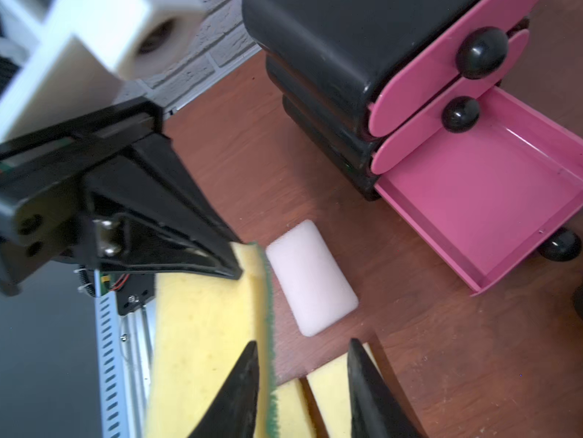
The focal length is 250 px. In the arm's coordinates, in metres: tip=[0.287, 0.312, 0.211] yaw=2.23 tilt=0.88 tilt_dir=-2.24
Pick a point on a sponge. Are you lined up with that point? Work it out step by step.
Sponge: pixel (206, 332)
Where the gripper would land if lowered straight down: (355, 333)
Offset right in the picture ≈ -0.062 m
Offset up in the picture ≈ 0.005 m
Picture right, in the arm's axes = (cos(yaw), sin(yaw)) = (cos(2.23), sin(2.23)) = (-0.612, 0.790)
Picture up, in the arm's axes = (-sin(yaw), cos(yaw)) = (-0.790, -0.612)
Move = offset right × picture right + offset up × picture up = -0.062 × (-0.612, 0.790) + 0.005 × (-0.790, -0.612) = (0.034, -0.052) m
Goal = tip + move = (0.287, 0.312) + (0.034, -0.052) = (0.321, 0.260) m
Distance to move = √(0.034² + (-0.052)²) = 0.062 m
Lined up (within 0.02 m)? 0.062 ≥ 0.02, so no
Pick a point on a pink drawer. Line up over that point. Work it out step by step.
Pink drawer: pixel (499, 189)
Where the gripper would land if lowered straight down: (355, 333)
Offset right in the picture ≈ 0.170 m
Offset up in the picture ≈ 0.141 m
Picture right, in the arm's axes = (cos(yaw), sin(yaw)) = (cos(2.23), sin(2.23)) = (-0.612, 0.790)
Picture up, in the arm's axes = (-sin(yaw), cos(yaw)) = (-0.790, -0.612)
Move = offset right × picture right + offset up × picture up = 0.170 × (-0.612, 0.790) + 0.141 × (-0.790, -0.612) = (-0.215, 0.048) m
Goal = tip + move = (0.287, 0.312) + (-0.215, 0.048) = (0.072, 0.360) m
Distance to move = √((-0.215)² + 0.048²) = 0.220 m
Lined up to begin with (within 0.02 m)? 0.220 ≥ 0.02, so no
